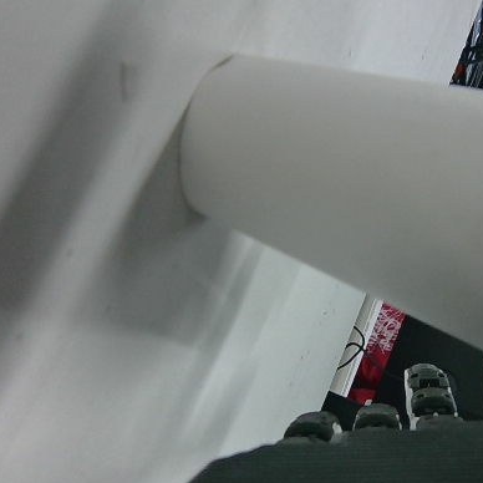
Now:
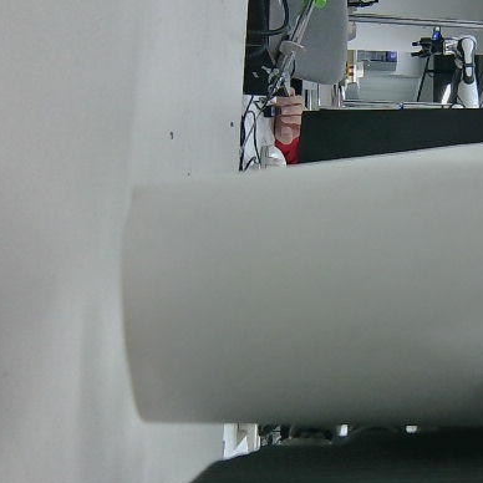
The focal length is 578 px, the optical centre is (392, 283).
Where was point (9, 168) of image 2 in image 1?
[253, 249]
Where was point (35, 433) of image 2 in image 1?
[198, 427]
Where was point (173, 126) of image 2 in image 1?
hidden
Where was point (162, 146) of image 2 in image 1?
hidden
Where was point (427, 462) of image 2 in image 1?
on the gripper
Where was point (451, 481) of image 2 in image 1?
on the gripper
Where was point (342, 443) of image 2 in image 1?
on the gripper
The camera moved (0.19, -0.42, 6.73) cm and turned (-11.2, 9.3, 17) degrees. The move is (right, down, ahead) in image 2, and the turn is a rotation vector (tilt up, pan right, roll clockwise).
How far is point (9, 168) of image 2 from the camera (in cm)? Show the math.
In image 1: (253, 249)
Lens distortion: small
With the camera's turn undone = (253, 249) rotated by (11.2, -9.3, -17) degrees = (123, 190)
Parallax in x = 123 - 9 = 114 px
Pixels from centre = 123 - 392 = -269 px
Depth = (focal length · move right - pixels from centre · move ahead) / parallax = (578 · 0.19 - (-269) · 6.73) / 114 = (109.82 - (-1810.37)) / 114 = 1920.19 / 114 = 16.8 cm
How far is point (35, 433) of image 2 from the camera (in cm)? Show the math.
In image 1: (198, 427)
Lens distortion: small
With the camera's turn undone = (198, 427) rotated by (11.2, -9.3, -17) degrees = (135, 383)
Parallax in x = 135 - 35 = 100 px
Pixels from centre = 135 - 392 = -257 px
Depth = (focal length · move right - pixels from centre · move ahead) / parallax = (578 · 0.19 - (-257) · 6.73) / 100 = (109.82 - (-1729.61)) / 100 = 1839.43 / 100 = 18.4 cm
